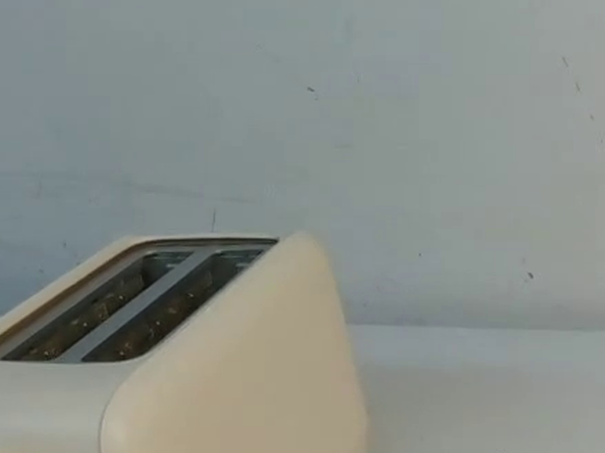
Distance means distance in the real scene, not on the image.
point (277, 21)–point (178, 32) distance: 8.1 centimeters
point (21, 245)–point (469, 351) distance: 40.1 centimeters
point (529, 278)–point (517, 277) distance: 1.0 centimeters
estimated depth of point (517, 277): 90.9 centimeters
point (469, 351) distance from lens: 92.1 centimeters
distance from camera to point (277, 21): 90.0 centimeters
